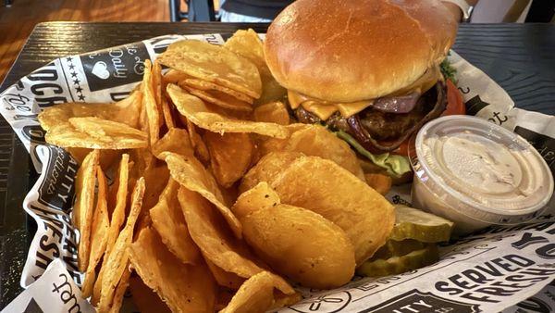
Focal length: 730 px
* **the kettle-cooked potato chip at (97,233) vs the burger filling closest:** The kettle-cooked potato chip
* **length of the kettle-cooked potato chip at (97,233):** 61 mm
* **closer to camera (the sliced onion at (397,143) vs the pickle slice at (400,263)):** The pickle slice
